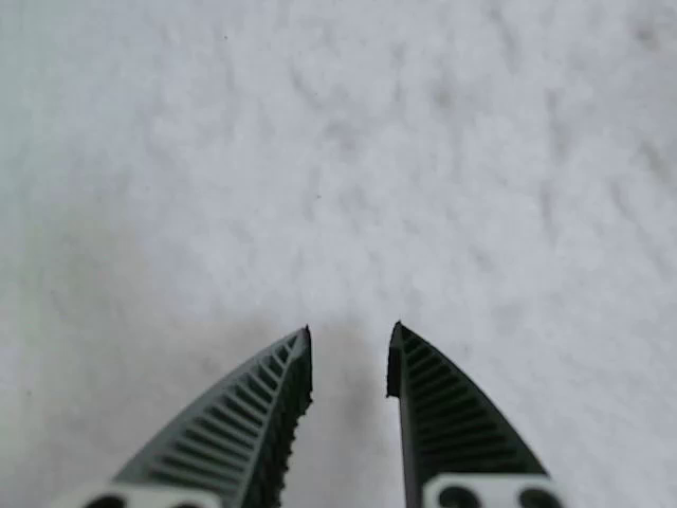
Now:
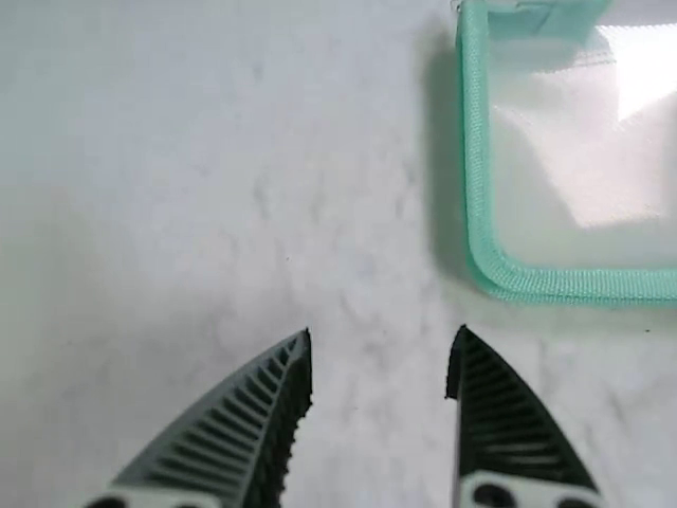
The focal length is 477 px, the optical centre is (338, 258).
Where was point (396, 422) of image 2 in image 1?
[376, 221]
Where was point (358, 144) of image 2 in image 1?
out of view
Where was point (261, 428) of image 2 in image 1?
on the gripper
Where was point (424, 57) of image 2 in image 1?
out of view
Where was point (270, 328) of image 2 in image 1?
[216, 131]
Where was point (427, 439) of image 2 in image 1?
[417, 236]
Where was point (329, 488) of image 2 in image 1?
[298, 306]
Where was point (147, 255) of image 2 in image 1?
[69, 68]
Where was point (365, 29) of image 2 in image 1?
out of view
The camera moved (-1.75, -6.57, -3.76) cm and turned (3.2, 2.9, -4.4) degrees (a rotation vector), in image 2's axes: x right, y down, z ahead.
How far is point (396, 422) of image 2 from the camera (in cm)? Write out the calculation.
In image 1: (376, 221)
Lens distortion: small
Corrected for the turn = (376, 221) rotated by (-3.2, -2.9, 4.4) degrees = (353, 250)
Shift in y = 250 - 422 = -172 px
Pixels from centre = 250 - 258 = -8 px
Depth = (focal length * move down - pixels from centre * move ahead) / shift = (477 * (-6.57) - (-8) * (-3.76)) / (-172) = (-3133.89 - 30.08) / (-172) = -3163.97 / (-172) = 18.4 cm
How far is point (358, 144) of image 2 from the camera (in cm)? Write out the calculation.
In image 1: out of view, so can't triangulate
Estimated depth ≈ 21.0 cm
